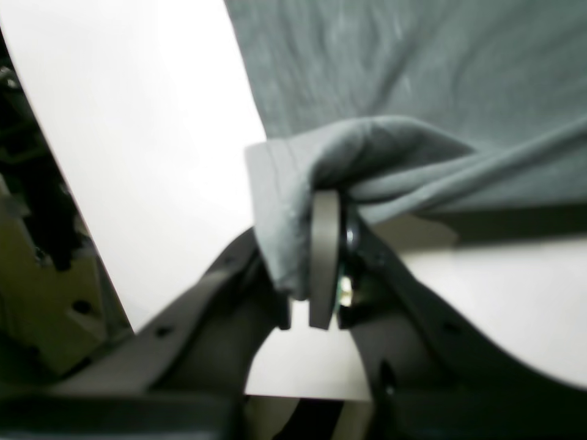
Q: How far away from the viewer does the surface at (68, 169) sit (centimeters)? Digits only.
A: 29.7
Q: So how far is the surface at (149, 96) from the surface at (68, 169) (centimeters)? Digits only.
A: 12.1
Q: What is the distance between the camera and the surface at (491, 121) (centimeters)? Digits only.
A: 14.5
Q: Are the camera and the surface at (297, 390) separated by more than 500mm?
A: Nope
